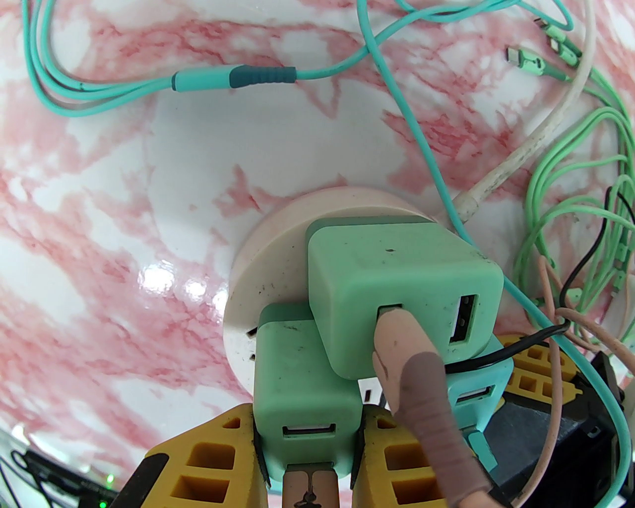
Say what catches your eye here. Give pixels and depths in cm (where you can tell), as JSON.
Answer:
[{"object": "pink cable", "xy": [422, 397]}, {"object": "teal plug", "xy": [479, 392], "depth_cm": 8.0}, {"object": "white cord", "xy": [521, 158]}]

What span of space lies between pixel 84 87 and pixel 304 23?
94mm

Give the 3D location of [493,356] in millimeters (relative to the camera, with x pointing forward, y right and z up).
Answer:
(77, 50, -27)

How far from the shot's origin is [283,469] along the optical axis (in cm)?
7.4

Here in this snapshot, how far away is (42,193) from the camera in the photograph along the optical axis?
115mm

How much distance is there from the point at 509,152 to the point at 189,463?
0.169 m

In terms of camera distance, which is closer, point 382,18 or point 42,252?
point 382,18

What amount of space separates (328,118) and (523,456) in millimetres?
150

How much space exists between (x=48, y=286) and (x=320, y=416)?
15.2 centimetres

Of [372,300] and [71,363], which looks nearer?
[372,300]

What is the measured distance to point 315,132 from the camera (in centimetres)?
12.1

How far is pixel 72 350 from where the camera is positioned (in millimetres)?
147

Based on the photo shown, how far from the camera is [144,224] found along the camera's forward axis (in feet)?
0.417

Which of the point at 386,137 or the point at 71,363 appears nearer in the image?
the point at 386,137

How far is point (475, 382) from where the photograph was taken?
0.251 ft

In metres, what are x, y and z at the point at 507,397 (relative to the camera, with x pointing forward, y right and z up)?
(0.094, 0.071, -0.050)

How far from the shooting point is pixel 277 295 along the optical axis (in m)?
0.107

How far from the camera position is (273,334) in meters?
0.091
